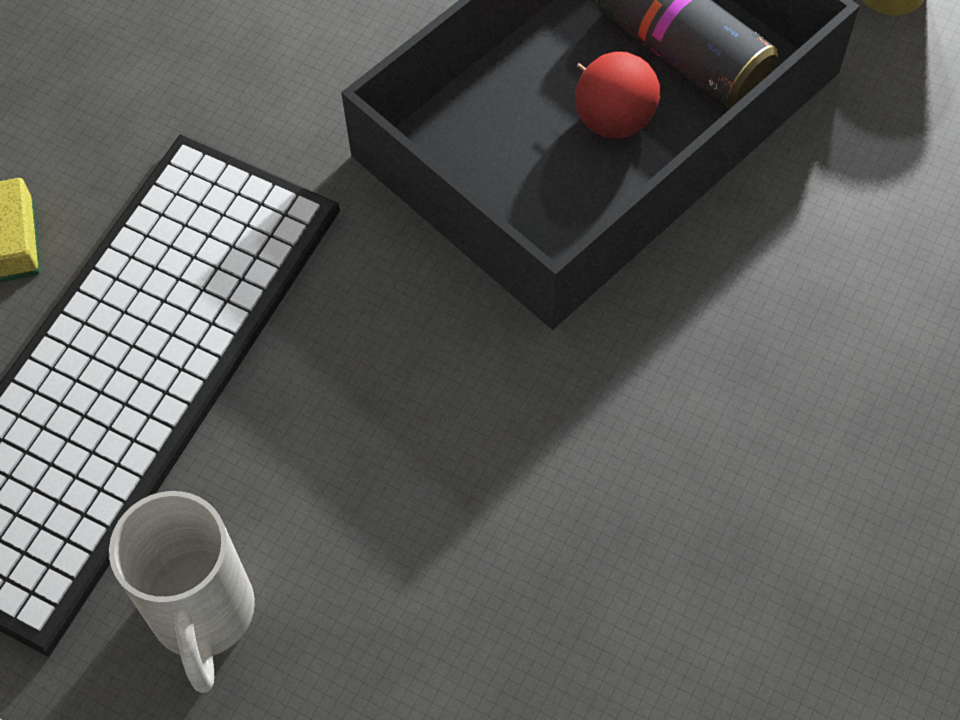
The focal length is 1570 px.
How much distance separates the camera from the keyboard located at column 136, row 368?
1.026 m

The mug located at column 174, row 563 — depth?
0.971 m

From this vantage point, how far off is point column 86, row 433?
1.005 m

